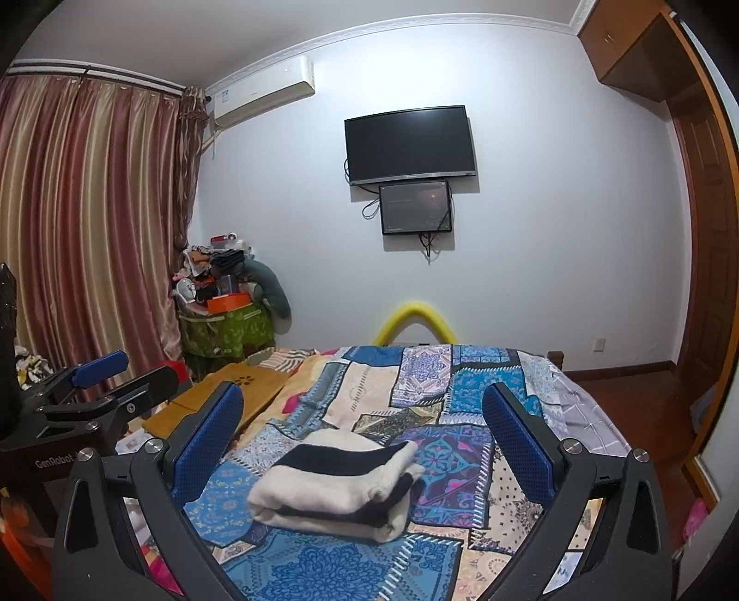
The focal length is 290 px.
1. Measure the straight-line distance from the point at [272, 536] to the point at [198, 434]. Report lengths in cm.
About 34.8 cm.
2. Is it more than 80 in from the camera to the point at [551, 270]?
No.
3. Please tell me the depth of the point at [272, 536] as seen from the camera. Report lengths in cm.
About 28.3 cm.
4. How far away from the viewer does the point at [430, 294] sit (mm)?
About 1652 mm.
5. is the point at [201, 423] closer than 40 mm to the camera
No.
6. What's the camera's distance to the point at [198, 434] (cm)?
About 7.5 cm.
